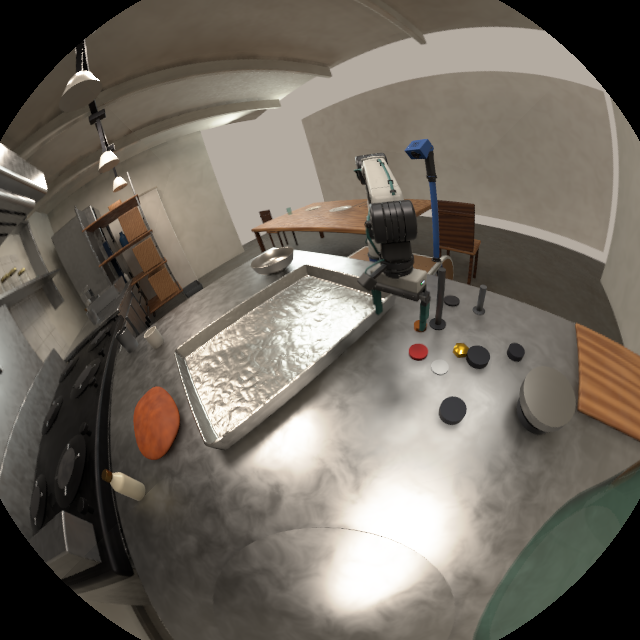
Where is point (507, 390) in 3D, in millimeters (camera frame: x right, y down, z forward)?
(430, 162, 360)

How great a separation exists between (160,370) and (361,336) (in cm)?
81.9

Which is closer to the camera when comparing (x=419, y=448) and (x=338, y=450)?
(x=419, y=448)

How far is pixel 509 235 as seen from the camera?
283.2 cm

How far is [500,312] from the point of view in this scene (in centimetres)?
54.0

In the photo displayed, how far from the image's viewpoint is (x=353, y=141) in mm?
4973

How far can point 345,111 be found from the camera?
435.1cm

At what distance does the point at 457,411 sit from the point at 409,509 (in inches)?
8.43

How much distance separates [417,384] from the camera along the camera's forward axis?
1.513 ft

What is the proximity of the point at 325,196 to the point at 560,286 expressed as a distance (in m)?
7.521

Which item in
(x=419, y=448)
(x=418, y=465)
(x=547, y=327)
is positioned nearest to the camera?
(x=418, y=465)

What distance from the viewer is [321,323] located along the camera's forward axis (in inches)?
28.28

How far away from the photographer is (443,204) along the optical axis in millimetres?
1619

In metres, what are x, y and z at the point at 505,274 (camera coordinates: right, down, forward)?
(2.317, -0.568, 2.036)

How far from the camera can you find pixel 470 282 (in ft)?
6.263

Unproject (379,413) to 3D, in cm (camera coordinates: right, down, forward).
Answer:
(12.8, 20.1, 43.4)

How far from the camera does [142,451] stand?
1.416 ft

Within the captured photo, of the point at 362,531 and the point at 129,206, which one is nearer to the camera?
the point at 362,531

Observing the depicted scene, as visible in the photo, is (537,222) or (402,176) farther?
(402,176)

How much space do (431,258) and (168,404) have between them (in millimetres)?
1311

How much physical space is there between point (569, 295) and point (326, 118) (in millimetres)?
7484

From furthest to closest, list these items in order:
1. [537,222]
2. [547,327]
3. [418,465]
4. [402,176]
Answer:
[402,176] > [537,222] > [547,327] > [418,465]

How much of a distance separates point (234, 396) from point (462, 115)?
6.095 meters
